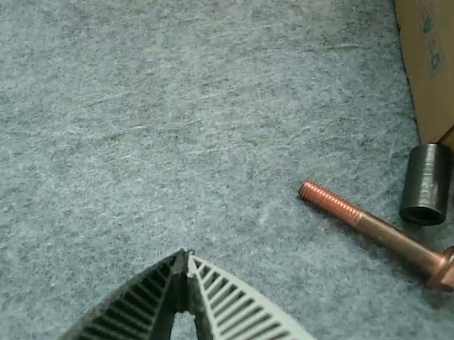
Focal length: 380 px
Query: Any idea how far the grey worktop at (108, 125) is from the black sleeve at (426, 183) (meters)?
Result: about 0.157 meters
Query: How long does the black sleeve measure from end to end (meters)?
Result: about 0.038 meters
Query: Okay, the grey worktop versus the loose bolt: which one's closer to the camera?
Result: the loose bolt
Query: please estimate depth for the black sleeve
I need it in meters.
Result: about 0.167 meters
